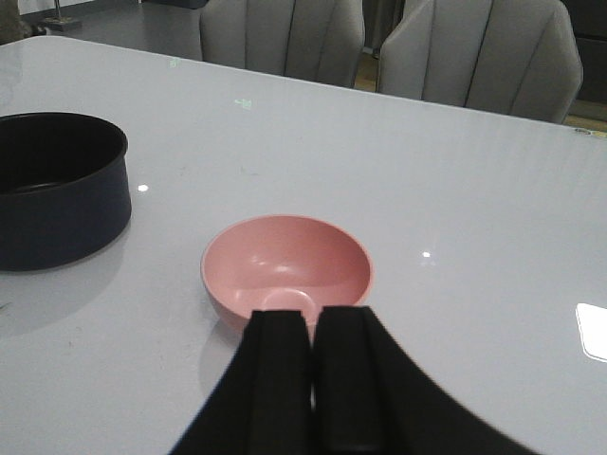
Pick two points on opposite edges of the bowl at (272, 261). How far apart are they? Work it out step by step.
True span ≈ 13.0 cm
Edges: (201, 273), (372, 273)
Apparent span = 372 − 201 = 171 px
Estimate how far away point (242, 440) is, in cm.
7.6
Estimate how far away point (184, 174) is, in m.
0.580
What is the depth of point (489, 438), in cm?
7.1
